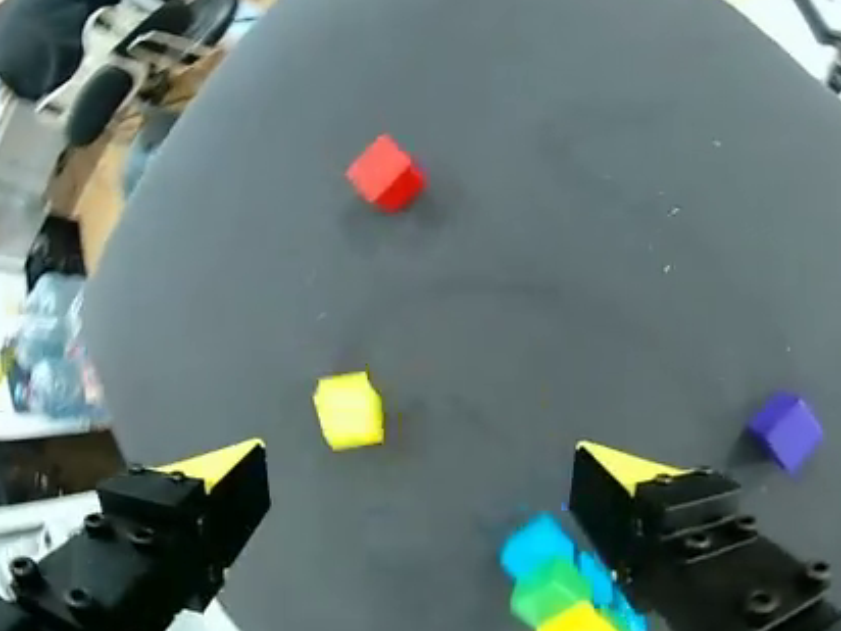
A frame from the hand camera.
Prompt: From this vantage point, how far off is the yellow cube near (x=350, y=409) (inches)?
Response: The camera is 9.7in from the yellow cube near (x=350, y=409).

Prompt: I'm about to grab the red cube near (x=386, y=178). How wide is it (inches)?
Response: About 1.7in.

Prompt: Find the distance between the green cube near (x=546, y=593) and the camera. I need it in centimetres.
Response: 16.4cm.

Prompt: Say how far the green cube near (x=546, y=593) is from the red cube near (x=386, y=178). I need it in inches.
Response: I get 9.5in.

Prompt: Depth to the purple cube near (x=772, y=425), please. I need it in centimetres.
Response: It's roughly 15.9cm from the lens.

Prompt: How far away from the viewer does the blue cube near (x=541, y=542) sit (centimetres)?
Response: It's roughly 19.8cm from the lens.

